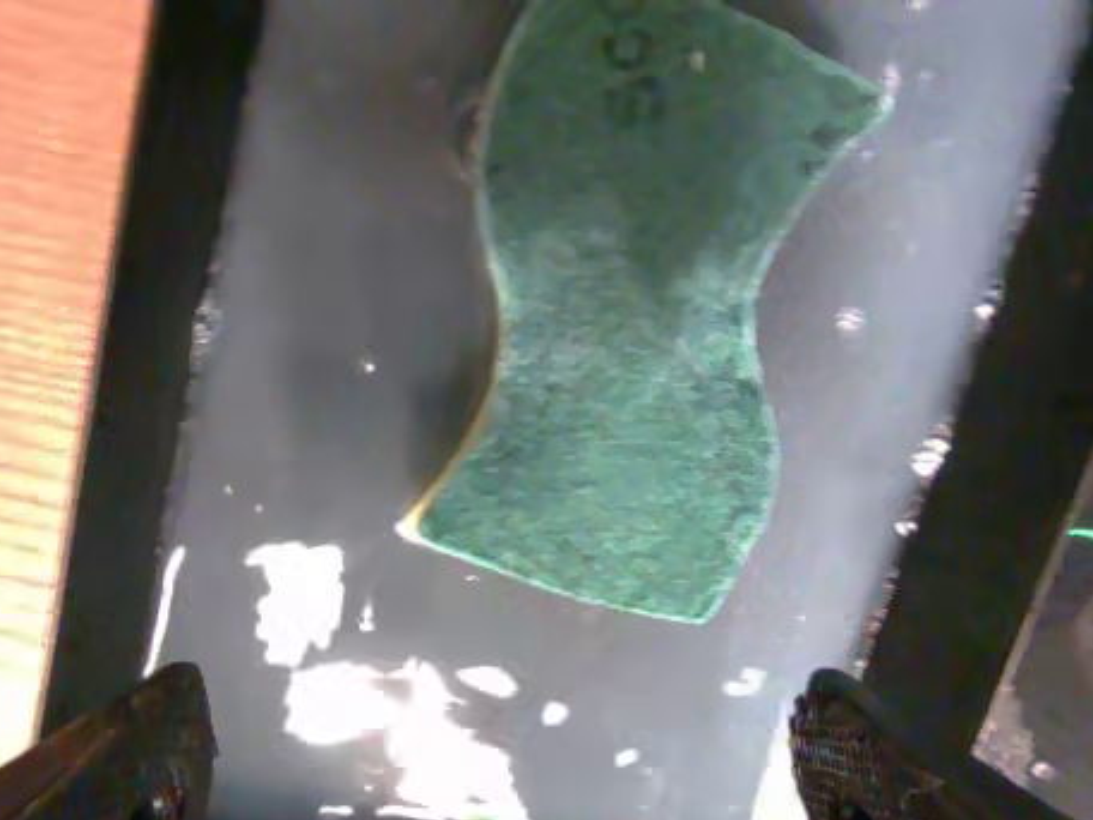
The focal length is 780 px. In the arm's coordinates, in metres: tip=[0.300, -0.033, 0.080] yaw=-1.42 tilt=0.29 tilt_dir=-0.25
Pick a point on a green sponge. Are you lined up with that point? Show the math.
Green sponge: pixel (643, 312)
Going straight down, the gripper lands at: (463, 540)
Error right in the picture ≈ 0.034 m
Error up in the picture ≈ 0.046 m
Picture right, in the arm's axes = (cos(yaw), sin(yaw)) = (cos(-1.42), sin(-1.42)) = (0.150, -0.989)
Picture up, in the arm's axes = (-sin(yaw), cos(yaw)) = (0.989, 0.150)
Move = error right × picture right + error up × picture up = 0.034 × (0.150, -0.989) + 0.046 × (0.989, 0.150) = (0.051, -0.027) m
Goal = tip + move = (0.300, -0.033) + (0.051, -0.027) = (0.351, -0.060) m
Distance to move = √(0.051² + (-0.027)²) = 0.058 m
Lined up (within 0.02 m)? 0.058 ≥ 0.02, so no
